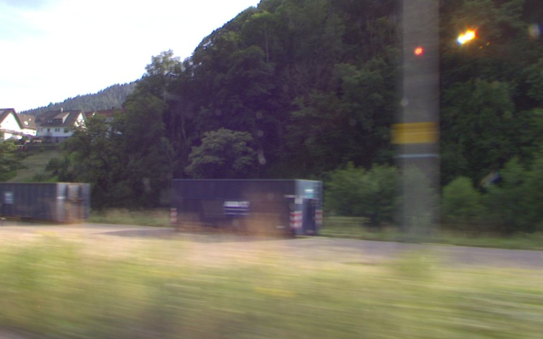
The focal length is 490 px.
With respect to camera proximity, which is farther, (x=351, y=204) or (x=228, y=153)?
(x=228, y=153)

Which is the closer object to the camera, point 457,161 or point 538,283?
point 538,283

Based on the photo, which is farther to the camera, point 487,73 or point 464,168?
point 487,73

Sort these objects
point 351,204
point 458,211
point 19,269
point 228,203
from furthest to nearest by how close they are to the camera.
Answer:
point 351,204 → point 458,211 → point 228,203 → point 19,269

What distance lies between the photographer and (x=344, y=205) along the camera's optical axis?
35246 millimetres

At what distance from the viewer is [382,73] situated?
75539 mm

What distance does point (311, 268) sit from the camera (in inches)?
529

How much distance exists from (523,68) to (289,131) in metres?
33.3

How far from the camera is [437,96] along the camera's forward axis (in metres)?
78.3

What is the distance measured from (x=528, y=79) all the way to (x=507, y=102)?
810 cm

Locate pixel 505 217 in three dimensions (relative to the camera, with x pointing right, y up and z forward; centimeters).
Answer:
(1424, -282, 3210)

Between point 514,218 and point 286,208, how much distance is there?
50.0ft

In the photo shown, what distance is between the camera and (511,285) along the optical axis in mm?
11649

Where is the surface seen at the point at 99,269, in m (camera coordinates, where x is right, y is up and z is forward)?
(-2.17, -1.21, 6.02)

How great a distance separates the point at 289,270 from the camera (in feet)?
41.4

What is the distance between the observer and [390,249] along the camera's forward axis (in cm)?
1918

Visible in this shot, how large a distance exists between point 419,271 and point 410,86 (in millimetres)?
64747

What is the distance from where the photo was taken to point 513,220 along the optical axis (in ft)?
98.5

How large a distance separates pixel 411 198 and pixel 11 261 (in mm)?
30538

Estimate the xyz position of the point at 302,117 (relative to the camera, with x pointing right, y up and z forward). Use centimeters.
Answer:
(433, 725, 7353)

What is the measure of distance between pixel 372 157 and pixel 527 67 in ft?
81.1

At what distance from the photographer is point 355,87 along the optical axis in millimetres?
73410

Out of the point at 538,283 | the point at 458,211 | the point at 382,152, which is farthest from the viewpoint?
the point at 382,152
